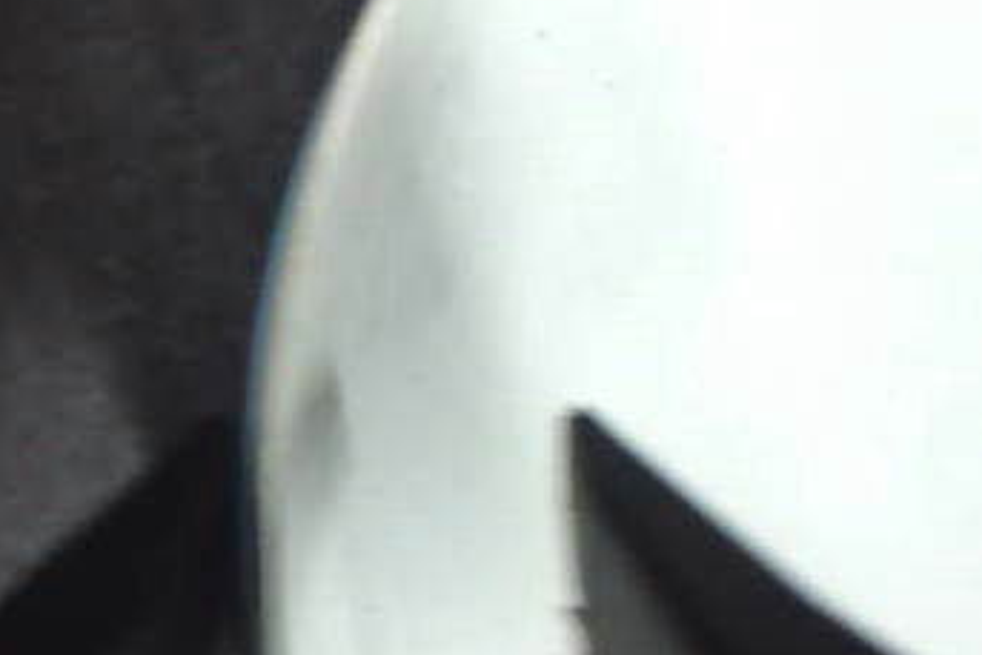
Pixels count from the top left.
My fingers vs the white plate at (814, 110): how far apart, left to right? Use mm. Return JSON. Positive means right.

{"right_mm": 57}

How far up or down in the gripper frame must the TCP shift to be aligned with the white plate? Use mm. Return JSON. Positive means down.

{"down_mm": -10}

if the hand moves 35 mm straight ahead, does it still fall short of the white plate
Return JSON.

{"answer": true}

